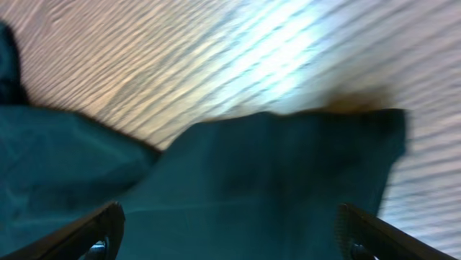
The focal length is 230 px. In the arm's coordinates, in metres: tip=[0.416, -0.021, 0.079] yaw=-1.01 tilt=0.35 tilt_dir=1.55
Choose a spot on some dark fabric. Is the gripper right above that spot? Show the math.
Dark fabric: pixel (234, 198)
Spot straight below the gripper: (262, 150)
Error right in the image ≈ -0.022 m
Error up in the image ≈ -0.042 m
Image right, in the arm's axes = (cos(yaw), sin(yaw)) = (cos(-1.01), sin(-1.01)) = (0.532, -0.847)
Image up, in the arm's axes = (-sin(yaw), cos(yaw)) = (0.847, 0.532)
Move = error right · image right + error up · image up = -0.022 · (0.532, -0.847) + (-0.042) · (0.847, 0.532) = (-0.047, -0.004) m
Goal = tip + move = (0.416, -0.021) + (-0.047, -0.004) = (0.369, -0.025) m
Distance to move = √((-0.047)² + (-0.004)²) = 0.047 m
Lined up (within 0.02 m)? 0.047 ≥ 0.02, so no
